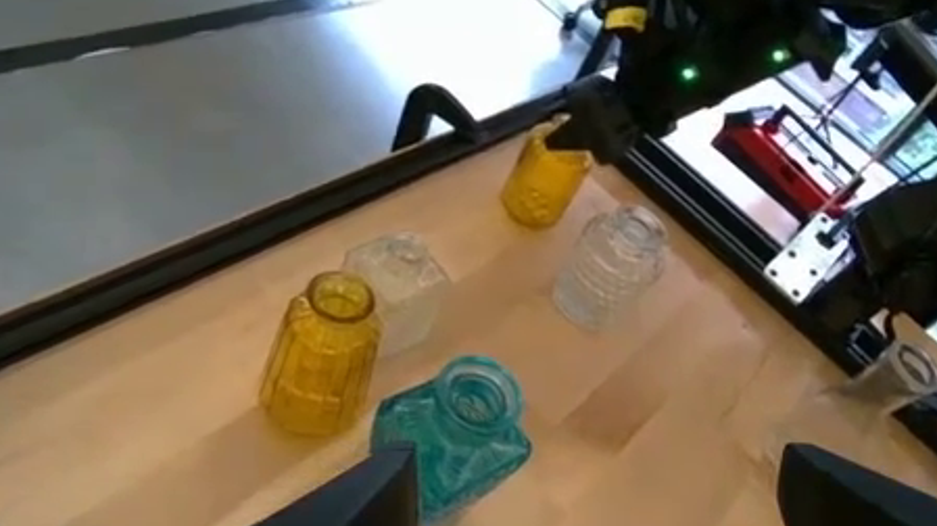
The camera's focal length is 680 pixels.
1. gripper to the squarish teal-blue vase at (453, 416): go left or go right? Answer in a sentence.
For the squarish teal-blue vase at (453, 416), it's left.
2. How much does the wrist need to advance for the fingertips to be even with the squarish teal-blue vase at (453, 416)? A rough figure will do. Tell me briefly.
About 218 mm.
